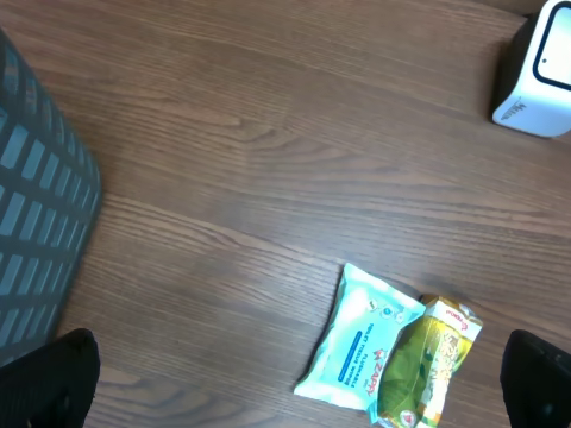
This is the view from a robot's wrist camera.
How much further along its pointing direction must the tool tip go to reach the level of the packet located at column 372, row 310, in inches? ~8.8 in
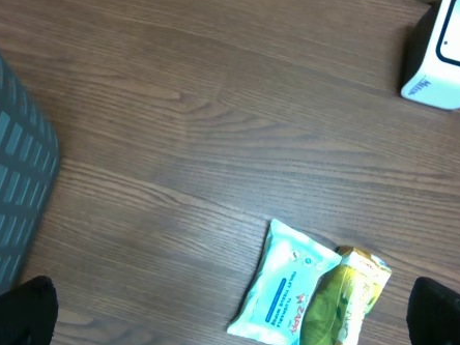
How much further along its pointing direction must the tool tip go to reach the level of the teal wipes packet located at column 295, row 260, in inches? ~8.8 in
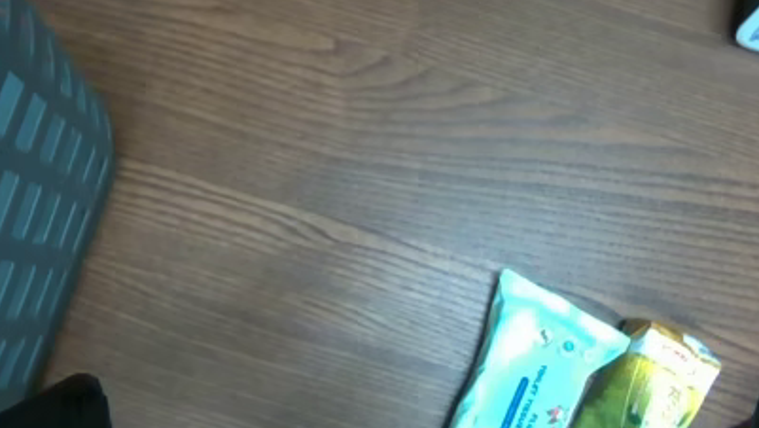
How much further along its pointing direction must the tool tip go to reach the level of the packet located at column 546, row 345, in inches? ~8.8 in
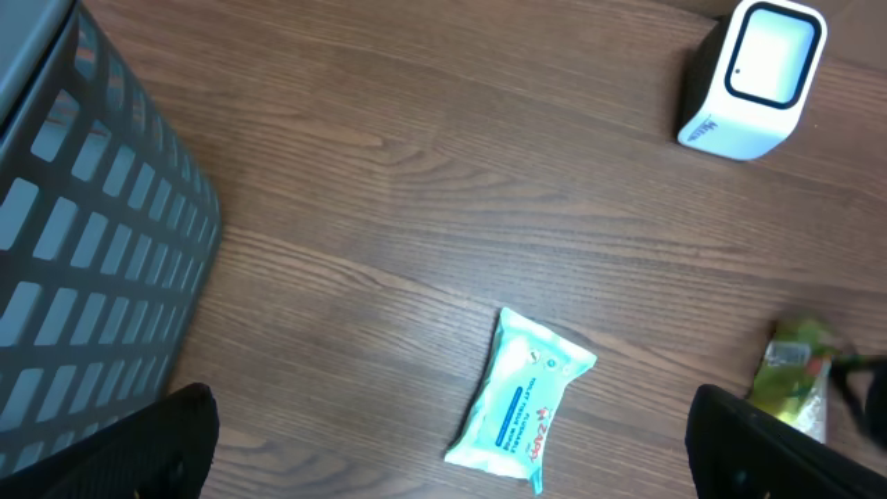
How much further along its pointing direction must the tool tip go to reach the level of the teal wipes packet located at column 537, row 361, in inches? ~8.8 in
